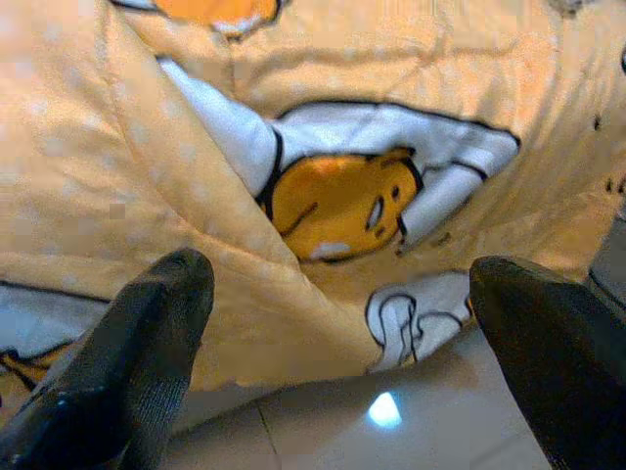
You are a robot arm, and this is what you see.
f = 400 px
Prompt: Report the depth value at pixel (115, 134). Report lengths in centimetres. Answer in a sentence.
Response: Pixel (115, 134) lies at roughly 22.7cm from the camera.

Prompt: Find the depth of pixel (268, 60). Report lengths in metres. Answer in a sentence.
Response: From the viewpoint of this photo, pixel (268, 60) is 0.275m away.

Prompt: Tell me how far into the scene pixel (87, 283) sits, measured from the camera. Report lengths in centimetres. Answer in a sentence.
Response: Seen from the camera, pixel (87, 283) lies at a depth of 25.1cm.

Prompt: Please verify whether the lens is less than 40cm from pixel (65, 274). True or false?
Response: true

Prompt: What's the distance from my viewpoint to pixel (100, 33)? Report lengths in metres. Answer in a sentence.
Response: The z-distance from the camera to pixel (100, 33) is 0.221m.

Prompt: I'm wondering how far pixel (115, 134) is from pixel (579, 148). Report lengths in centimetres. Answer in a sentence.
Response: Pixel (579, 148) and pixel (115, 134) are 44.4cm apart.

